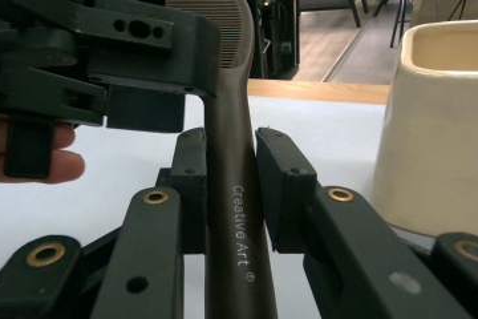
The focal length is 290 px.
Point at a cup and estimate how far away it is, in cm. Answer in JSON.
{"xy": [433, 176], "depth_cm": 15.3}
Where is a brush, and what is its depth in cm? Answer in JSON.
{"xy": [239, 283], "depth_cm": 7.4}
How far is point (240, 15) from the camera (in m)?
0.148
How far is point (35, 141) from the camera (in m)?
0.131
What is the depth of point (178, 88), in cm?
8.5
